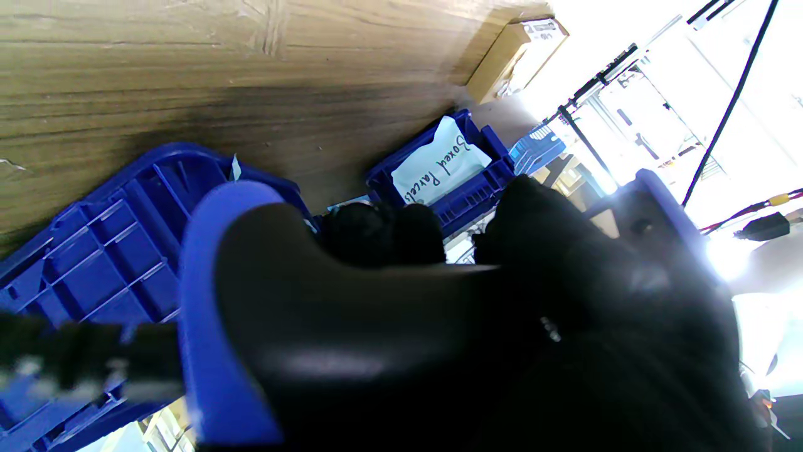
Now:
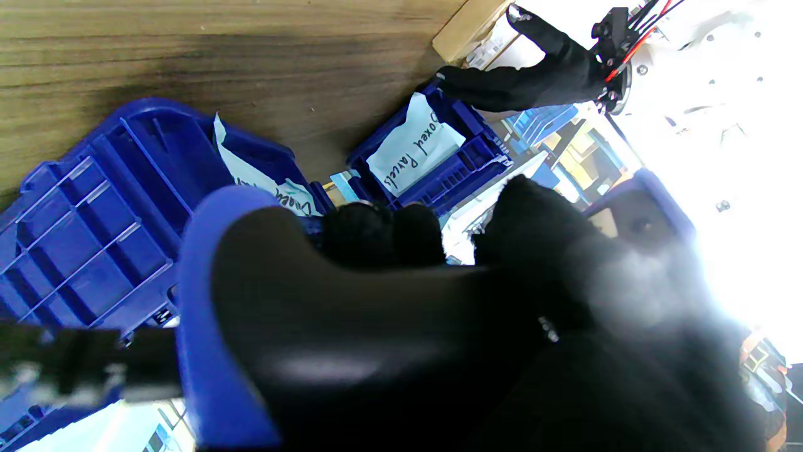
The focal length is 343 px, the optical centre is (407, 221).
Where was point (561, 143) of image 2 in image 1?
[550, 177]
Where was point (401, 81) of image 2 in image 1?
[404, 121]
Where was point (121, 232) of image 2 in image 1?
[146, 271]
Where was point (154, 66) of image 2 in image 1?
[182, 114]
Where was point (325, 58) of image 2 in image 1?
[336, 104]
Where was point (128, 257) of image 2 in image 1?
[150, 294]
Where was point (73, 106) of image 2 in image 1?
[104, 149]
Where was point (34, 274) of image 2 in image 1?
[54, 308]
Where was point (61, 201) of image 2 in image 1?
[90, 240]
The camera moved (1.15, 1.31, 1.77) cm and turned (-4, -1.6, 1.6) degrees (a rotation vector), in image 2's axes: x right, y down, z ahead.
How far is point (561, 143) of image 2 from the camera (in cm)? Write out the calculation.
In image 1: (550, 177)
Lens distortion: small
Without the rotation = (550, 177) rotated by (4, 1.6, -1.6) degrees = (562, 147)
Shift in y = 147 - 143 = 4 px, too small to triangulate
Estimated depth: about 108.0 cm
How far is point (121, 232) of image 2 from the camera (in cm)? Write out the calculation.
In image 1: (146, 271)
Lens distortion: small
Without the rotation = (146, 271) rotated by (4, 1.6, -1.6) degrees = (164, 253)
Shift in x = 164 - 121 = 43 px
Pixels from centre = 164 - 407 = -243 px
Depth = (focal length * move right - pixels from centre * move ahead) / shift = (343 * 1.15 - (-243) * 1.77) / 43 = (394.45 - (-430.11)) / 43 = 824.56 / 43 = 19.2 cm
